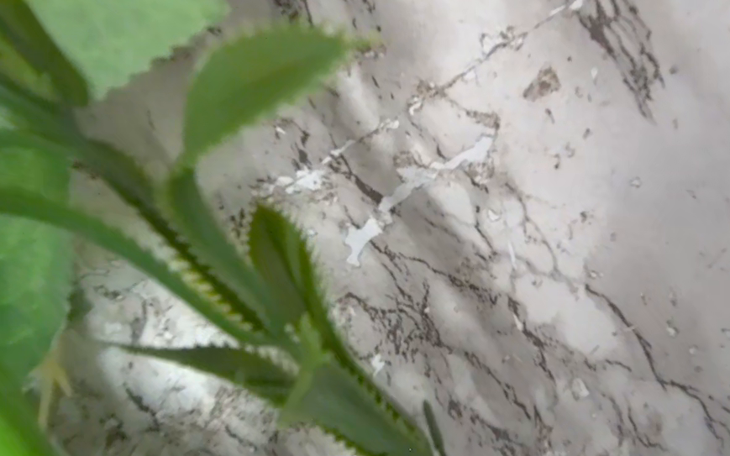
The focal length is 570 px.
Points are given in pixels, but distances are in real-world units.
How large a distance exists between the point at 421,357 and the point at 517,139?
5.6cm

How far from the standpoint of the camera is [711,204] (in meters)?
0.15

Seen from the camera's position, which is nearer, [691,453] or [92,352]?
[92,352]

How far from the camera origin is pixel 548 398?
0.14 m

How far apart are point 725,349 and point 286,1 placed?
0.15 meters

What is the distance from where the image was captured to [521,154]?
5.50 inches

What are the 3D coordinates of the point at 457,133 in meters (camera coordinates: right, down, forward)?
(0.024, -0.022, 0.137)

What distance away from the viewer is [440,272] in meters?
0.14

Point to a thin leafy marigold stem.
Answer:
(360, 406)

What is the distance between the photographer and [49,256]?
0.293 feet

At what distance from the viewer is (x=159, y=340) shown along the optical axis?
13.2 centimetres

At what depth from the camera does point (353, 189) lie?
135 millimetres

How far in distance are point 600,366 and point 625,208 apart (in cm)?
4.0

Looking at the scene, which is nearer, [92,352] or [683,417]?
[92,352]

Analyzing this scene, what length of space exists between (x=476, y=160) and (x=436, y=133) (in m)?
0.01

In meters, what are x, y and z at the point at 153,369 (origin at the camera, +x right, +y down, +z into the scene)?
(-0.046, 0.029, 0.132)

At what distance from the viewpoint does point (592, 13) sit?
140 millimetres
